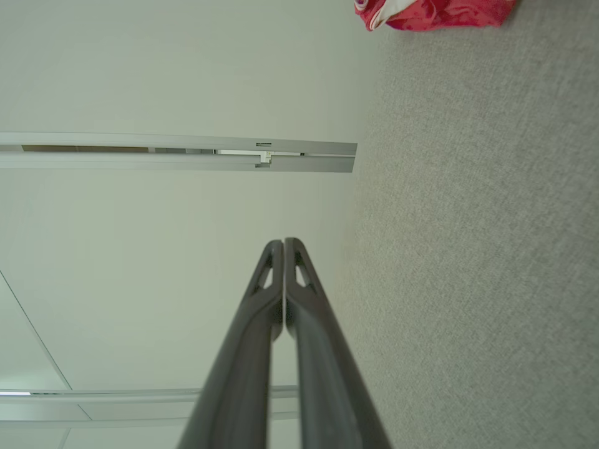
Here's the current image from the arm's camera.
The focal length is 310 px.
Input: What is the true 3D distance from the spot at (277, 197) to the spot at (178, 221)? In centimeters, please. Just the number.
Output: 27.2
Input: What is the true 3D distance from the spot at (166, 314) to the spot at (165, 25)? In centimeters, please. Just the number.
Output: 81.0
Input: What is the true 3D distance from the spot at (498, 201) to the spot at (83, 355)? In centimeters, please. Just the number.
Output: 131.8
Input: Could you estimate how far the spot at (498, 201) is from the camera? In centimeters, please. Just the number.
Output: 17.5
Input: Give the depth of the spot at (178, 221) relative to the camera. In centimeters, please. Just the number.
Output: 78.8
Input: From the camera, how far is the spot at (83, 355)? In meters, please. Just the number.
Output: 1.024
